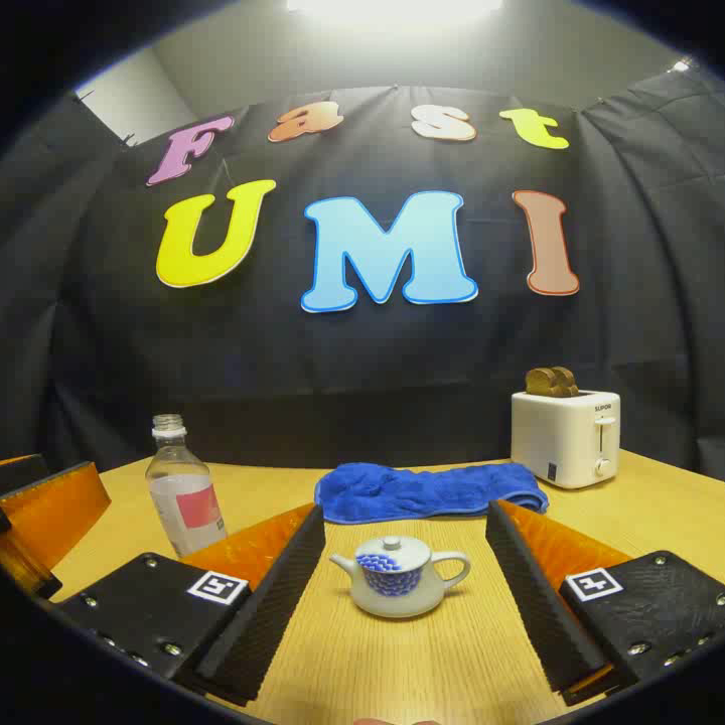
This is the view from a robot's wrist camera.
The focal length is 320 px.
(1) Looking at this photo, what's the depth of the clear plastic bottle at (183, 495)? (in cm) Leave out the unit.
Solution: 20.0
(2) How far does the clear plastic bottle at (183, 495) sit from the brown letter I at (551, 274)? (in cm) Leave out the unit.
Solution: 82.9
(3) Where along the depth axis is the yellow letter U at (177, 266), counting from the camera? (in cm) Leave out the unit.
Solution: 60.2
